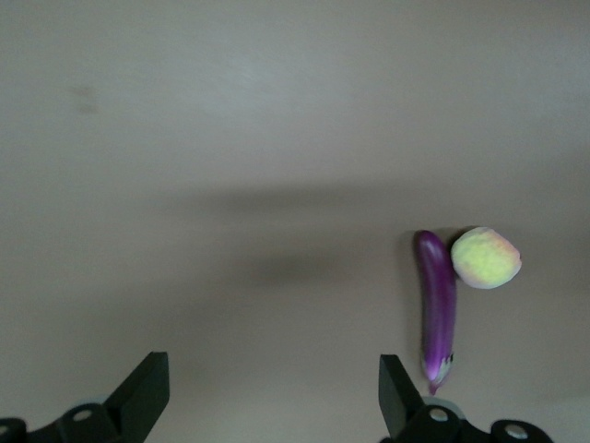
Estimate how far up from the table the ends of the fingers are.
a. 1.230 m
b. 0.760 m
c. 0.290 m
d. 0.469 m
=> c
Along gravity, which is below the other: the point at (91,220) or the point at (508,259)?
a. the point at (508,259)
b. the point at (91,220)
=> b
